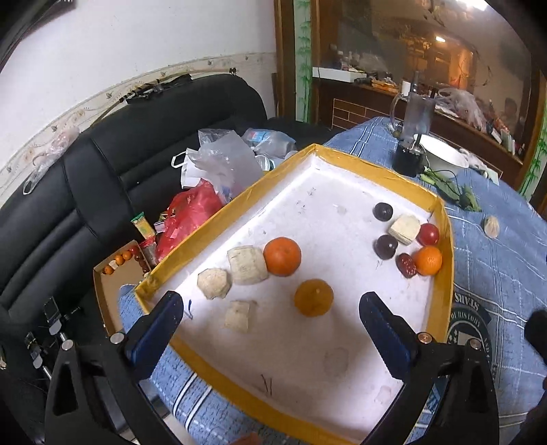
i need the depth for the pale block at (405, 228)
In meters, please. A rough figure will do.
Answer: 0.21 m
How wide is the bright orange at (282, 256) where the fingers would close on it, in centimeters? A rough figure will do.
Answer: 3 cm
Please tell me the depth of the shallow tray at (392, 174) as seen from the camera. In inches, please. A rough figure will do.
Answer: 10 in
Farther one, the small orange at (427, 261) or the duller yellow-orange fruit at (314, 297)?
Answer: The small orange
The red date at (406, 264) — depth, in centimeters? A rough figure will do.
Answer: 19 cm
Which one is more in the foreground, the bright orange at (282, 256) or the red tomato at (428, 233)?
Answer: The bright orange
